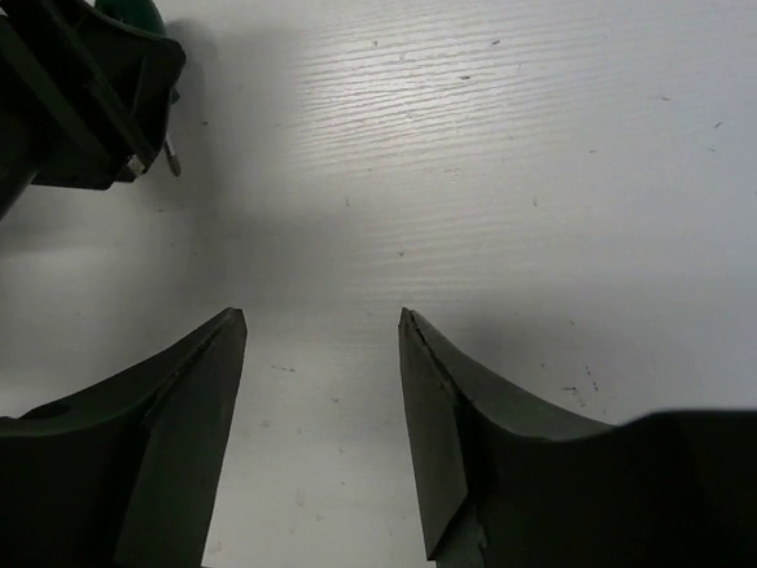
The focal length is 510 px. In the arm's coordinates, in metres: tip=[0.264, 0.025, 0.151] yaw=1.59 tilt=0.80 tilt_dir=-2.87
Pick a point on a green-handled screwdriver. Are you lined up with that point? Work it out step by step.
Green-handled screwdriver: at (125, 3)
Where the gripper would land if lowered vertically: (395, 264)
Offset right in the picture ≈ -0.129 m
Offset up in the picture ≈ 0.133 m
Picture right, in the arm's axes = (cos(yaw), sin(yaw)) = (cos(1.59), sin(1.59)) = (-0.019, 1.000)
Picture up, in the arm's axes = (-sin(yaw), cos(yaw)) = (-1.000, -0.019)
Move = offset right × picture right + offset up × picture up = -0.129 × (-0.019, 1.000) + 0.133 × (-1.000, -0.019) = (-0.131, -0.132) m
New position = tip + move = (0.264, 0.025) + (-0.131, -0.132) = (0.133, -0.107) m
Length of the move = √((-0.131)² + (-0.132)²) = 0.186 m
Lined up (within 0.02 m)? 0.186 ≥ 0.02, so no
